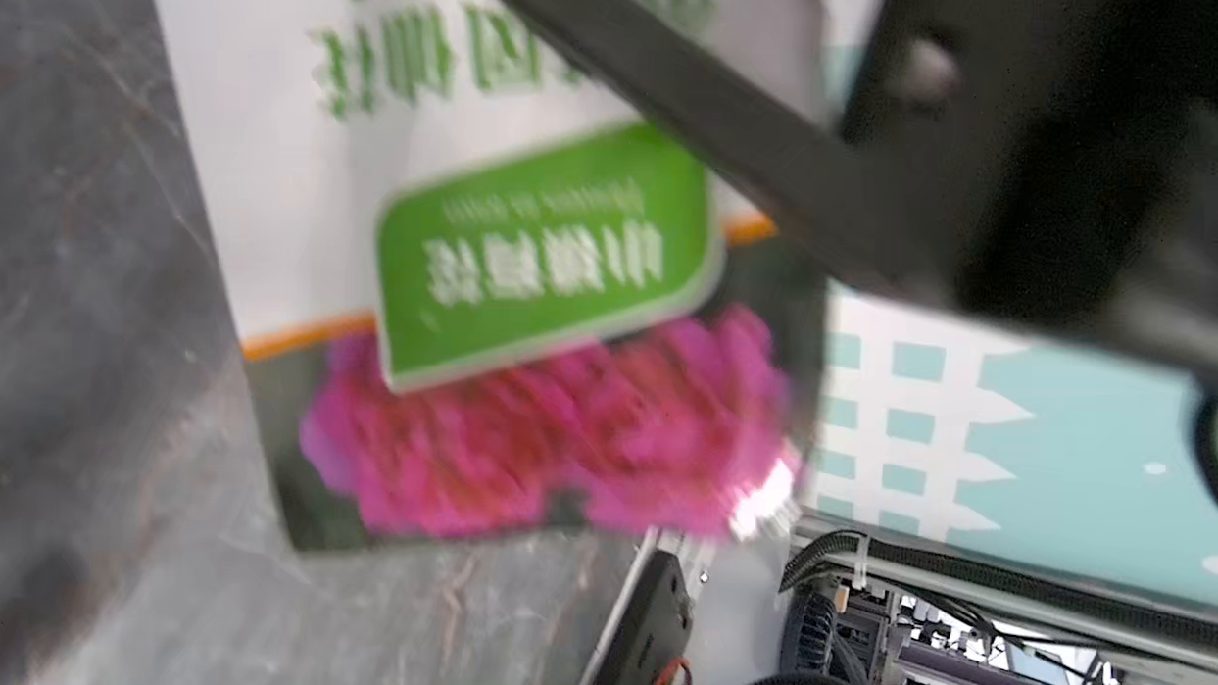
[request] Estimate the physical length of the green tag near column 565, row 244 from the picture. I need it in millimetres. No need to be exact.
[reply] 55
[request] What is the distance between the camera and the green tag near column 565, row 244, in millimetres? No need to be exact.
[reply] 106
